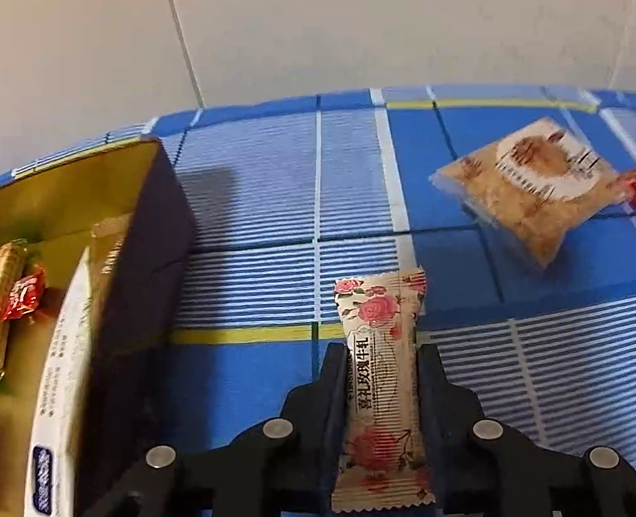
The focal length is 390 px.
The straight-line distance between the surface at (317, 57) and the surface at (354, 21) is 1.6 inches.
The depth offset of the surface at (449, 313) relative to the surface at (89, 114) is -6.1 inches.
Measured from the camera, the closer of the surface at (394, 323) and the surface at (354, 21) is the surface at (394, 323).
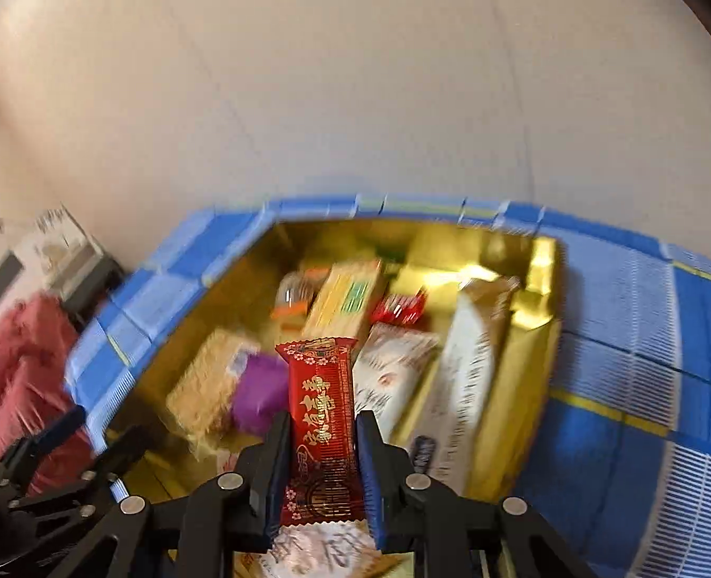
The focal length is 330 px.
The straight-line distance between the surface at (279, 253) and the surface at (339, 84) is 8.4 inches.
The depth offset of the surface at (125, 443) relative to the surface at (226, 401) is -3.5 inches.
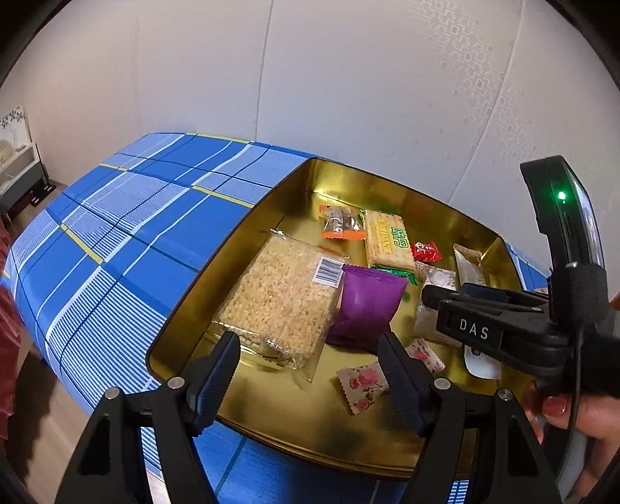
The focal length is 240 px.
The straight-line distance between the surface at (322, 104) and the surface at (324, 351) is 14.6 inches.
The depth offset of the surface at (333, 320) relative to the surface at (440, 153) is -6.1 inches.
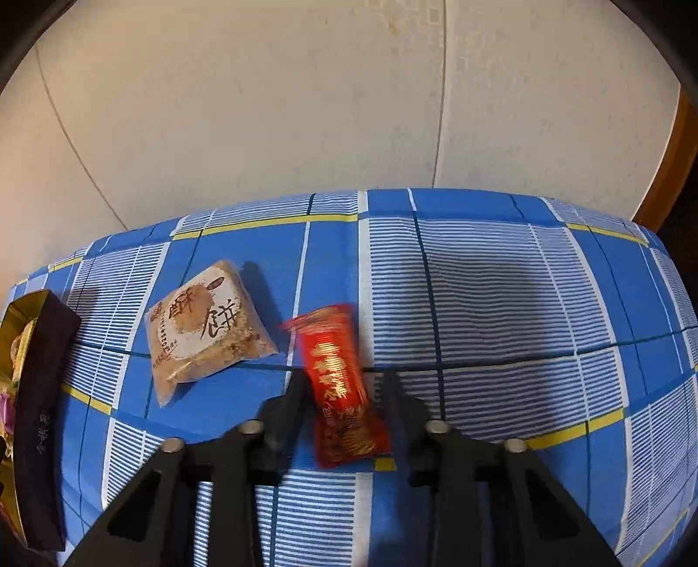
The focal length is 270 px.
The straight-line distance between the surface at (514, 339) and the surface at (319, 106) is 8.5 inches.
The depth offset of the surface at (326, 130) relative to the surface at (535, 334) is 2.6 inches.
